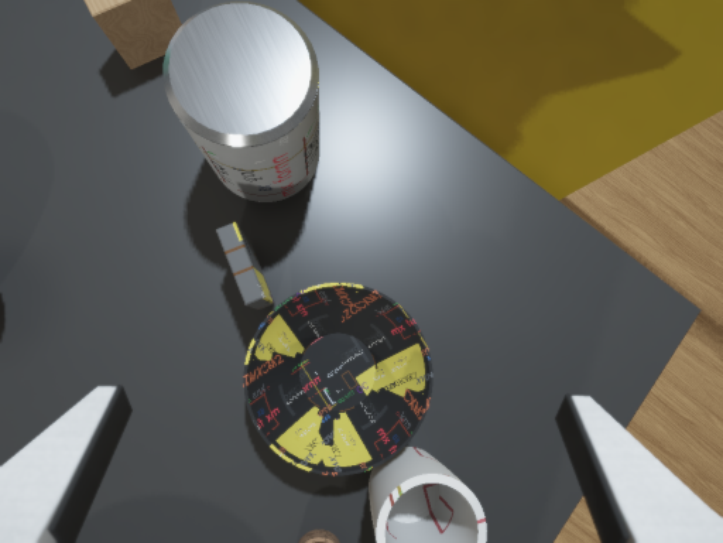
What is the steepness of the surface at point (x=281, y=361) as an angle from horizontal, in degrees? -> approx. 51 deg
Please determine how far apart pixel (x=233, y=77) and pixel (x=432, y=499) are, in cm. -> approx. 28 centimetres
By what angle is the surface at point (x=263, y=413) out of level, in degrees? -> approx. 57 deg
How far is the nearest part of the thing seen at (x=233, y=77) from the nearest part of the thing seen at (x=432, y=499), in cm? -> approx. 18 centimetres
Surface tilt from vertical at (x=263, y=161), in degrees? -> approx. 0 deg
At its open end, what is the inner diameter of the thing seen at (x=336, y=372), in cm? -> approx. 11 centimetres
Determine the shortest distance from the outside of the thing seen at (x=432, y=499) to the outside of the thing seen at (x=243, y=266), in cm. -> approx. 12 centimetres
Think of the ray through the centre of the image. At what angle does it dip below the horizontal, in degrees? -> approx. 82 deg
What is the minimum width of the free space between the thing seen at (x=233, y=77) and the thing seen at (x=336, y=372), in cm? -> approx. 7 centimetres
